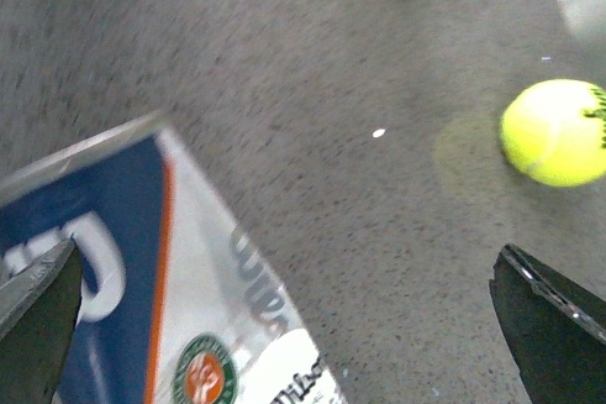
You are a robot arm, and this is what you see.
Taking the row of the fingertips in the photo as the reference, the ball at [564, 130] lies above it.
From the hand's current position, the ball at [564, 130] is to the right.
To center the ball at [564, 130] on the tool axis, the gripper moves 186 millimetres right and 69 millimetres down.
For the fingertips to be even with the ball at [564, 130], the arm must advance 183 millimetres.
